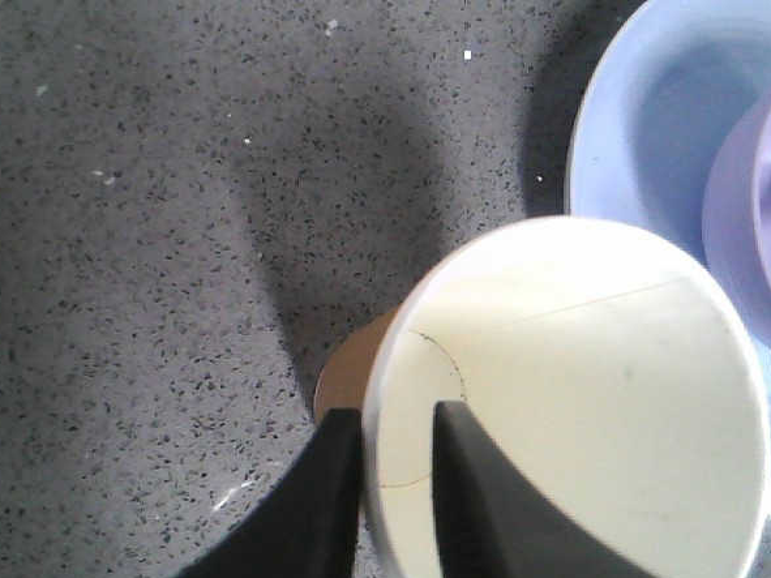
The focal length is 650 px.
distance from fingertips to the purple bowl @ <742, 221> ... 175 mm
